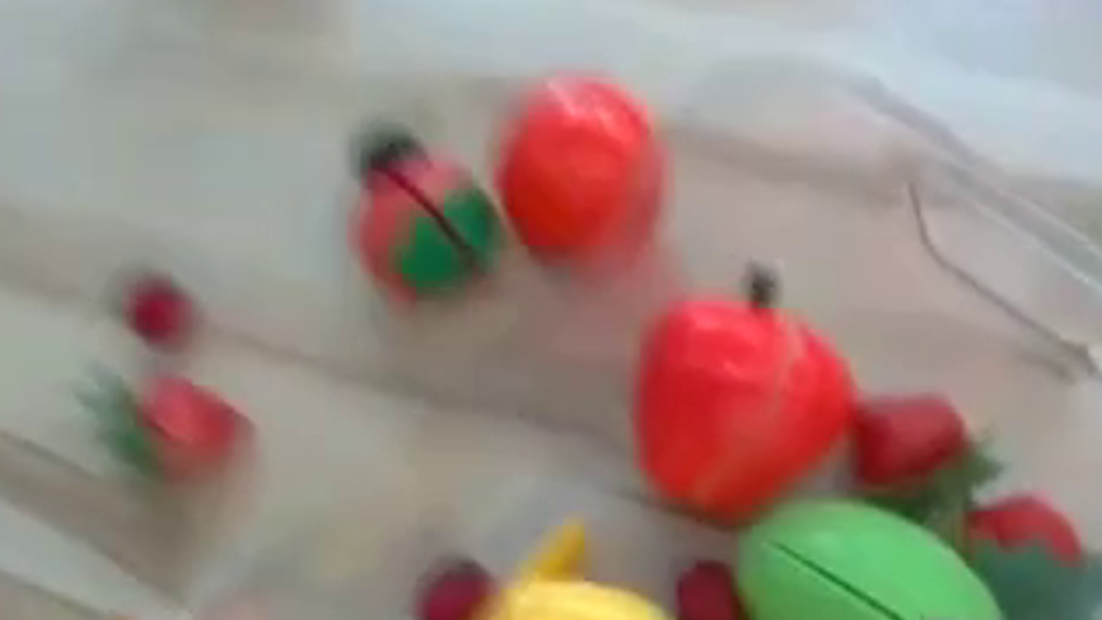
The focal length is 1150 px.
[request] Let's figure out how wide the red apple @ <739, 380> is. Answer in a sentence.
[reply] To grasp the red apple @ <739, 380>, the gripper must open about 57 millimeters.
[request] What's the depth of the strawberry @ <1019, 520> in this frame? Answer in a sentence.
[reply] The photo places the strawberry @ <1019, 520> at a depth of 294 millimeters.
